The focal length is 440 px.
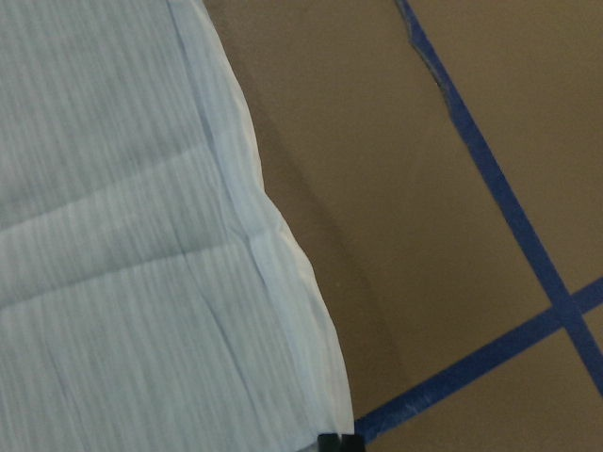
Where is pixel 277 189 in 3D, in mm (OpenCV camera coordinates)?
(-11, -15, 188)

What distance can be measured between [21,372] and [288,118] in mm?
147

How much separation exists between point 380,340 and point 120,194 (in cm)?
12.3

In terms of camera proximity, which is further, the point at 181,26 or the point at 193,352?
the point at 181,26

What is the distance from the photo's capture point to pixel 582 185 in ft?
0.670

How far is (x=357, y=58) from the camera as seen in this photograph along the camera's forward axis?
203mm

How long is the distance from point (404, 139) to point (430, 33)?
57 mm

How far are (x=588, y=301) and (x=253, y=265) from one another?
0.491 ft

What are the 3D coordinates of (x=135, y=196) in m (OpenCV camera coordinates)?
(-0.068, -0.012, 0.178)

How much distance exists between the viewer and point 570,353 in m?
0.190

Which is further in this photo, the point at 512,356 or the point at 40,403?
the point at 512,356

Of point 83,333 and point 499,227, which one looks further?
point 499,227

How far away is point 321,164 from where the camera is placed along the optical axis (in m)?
0.192

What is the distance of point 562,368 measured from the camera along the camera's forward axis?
0.188m

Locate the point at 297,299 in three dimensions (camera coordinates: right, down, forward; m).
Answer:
(-0.002, 0.029, 0.167)

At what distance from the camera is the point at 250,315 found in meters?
0.171

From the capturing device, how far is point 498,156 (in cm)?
20.2

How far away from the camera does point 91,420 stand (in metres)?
0.163

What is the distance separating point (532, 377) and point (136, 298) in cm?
16.9

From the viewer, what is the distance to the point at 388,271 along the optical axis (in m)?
0.187

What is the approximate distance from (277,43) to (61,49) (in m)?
0.094
